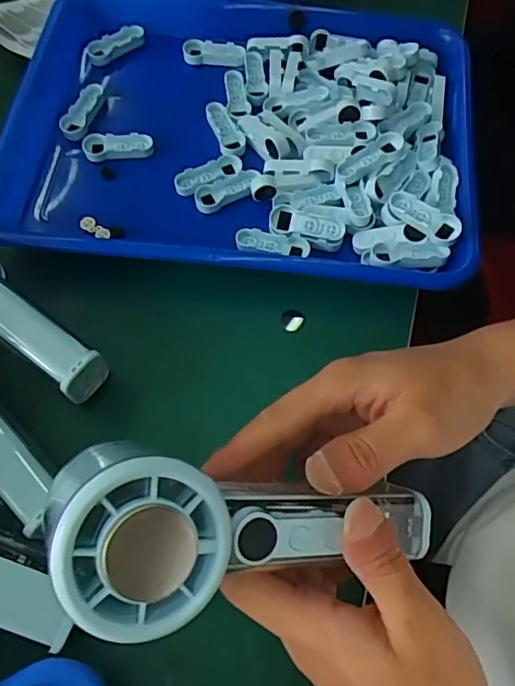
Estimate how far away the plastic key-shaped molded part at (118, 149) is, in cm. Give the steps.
Opposite edges: (81, 148), (154, 147)
Actual span ≈ 5.3 cm
Span in the image = sqrt((154 - 81)^2 + (148 - 147)^2) = 73 px
Focal length ≈ 540 px
Depth = focal length * actual span / span in the image = 540 * 5.3 / 73 = 39.2 cm
